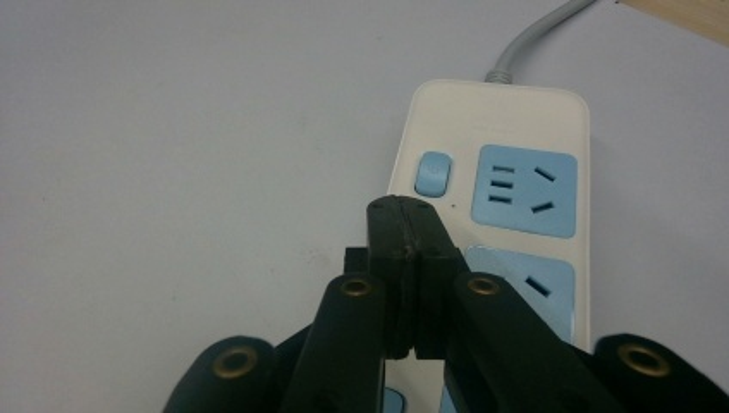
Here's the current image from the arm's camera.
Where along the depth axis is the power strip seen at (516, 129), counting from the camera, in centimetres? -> 14.3cm.
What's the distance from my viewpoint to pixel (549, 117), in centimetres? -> 14.3cm.
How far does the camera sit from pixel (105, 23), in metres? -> 0.280m.
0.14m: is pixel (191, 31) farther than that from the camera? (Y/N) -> Y.
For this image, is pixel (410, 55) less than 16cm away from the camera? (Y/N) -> N.
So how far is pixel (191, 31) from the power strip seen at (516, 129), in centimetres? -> 23.1cm.
